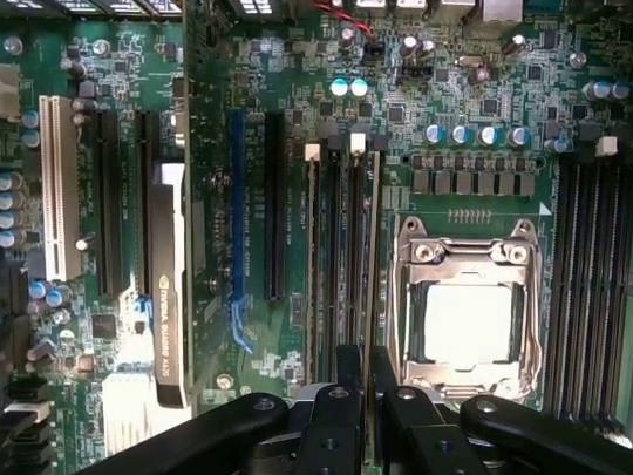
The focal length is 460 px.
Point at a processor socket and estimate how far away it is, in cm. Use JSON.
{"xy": [464, 304], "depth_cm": 22.6}
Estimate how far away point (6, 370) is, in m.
0.21
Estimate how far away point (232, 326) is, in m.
0.22
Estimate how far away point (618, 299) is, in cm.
23.0
